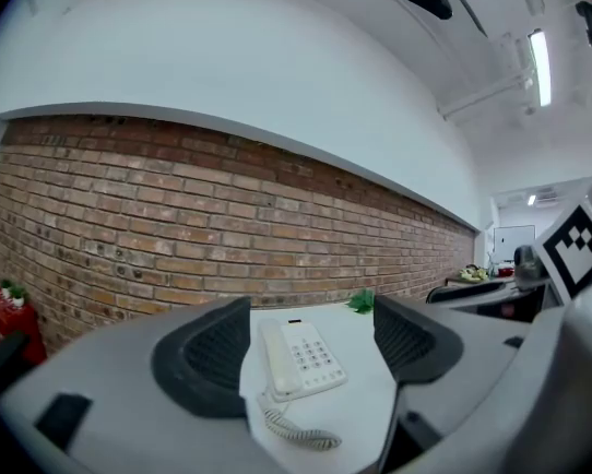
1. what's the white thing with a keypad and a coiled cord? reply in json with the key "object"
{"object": "telephone"}
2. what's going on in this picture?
a wide-angle view from a gripper shows a white corded phone on a pale surface between two black fingers, with a brick wall behind it.
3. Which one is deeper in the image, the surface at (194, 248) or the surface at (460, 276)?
The surface at (460, 276).
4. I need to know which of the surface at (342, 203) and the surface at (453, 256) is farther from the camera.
The surface at (453, 256) is more distant.
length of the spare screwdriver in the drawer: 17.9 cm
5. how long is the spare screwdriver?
17.9 cm
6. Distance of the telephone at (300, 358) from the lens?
32.0 cm.
